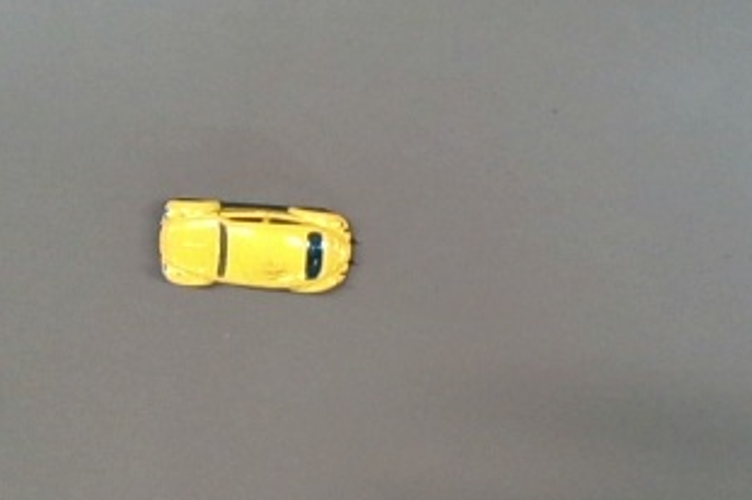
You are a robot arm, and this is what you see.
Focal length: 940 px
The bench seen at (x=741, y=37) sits 49.9 cm from the camera.
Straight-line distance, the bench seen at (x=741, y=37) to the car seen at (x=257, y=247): 28.3 cm.
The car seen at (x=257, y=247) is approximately 4.4 cm in width.
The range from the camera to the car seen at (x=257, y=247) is 49.7 cm.
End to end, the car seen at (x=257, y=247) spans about 10.6 cm.
